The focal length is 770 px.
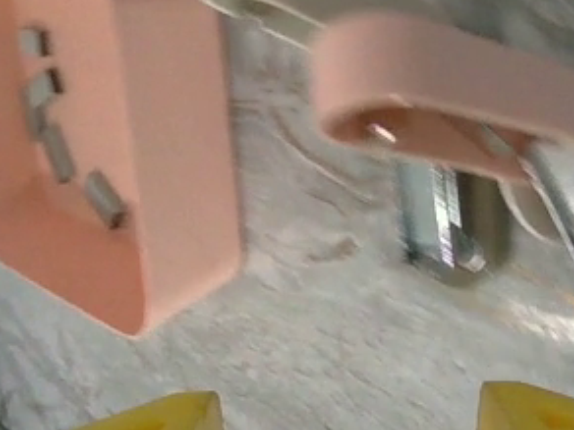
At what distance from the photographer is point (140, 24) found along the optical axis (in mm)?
228

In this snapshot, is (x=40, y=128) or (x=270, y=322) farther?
(x=40, y=128)

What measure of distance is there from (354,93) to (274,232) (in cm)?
15.3

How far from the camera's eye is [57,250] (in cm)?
35.0

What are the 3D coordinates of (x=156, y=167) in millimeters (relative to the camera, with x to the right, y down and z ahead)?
(-40, -15, 241)

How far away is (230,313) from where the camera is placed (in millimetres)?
301

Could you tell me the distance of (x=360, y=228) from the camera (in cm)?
23.2

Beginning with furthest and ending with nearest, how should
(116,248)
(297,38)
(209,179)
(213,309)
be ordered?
(116,248)
(213,309)
(209,179)
(297,38)

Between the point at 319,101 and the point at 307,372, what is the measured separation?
168 mm

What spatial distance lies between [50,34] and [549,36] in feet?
0.829

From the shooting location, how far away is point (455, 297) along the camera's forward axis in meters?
0.210

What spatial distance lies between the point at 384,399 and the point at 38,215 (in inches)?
8.59

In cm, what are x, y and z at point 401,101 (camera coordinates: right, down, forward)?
(1.7, -1.7, 11.2)

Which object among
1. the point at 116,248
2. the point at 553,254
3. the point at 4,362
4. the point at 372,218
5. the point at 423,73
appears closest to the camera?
the point at 423,73

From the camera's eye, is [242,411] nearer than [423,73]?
No

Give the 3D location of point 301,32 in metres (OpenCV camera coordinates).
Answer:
(0.003, -0.038, 0.158)

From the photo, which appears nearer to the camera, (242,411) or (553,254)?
(553,254)

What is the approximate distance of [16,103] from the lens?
38.5 cm

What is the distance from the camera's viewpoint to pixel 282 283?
270 mm

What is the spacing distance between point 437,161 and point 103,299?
191mm

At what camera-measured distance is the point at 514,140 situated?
14.9cm

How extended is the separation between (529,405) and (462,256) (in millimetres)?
104

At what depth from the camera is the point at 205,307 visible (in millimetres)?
315
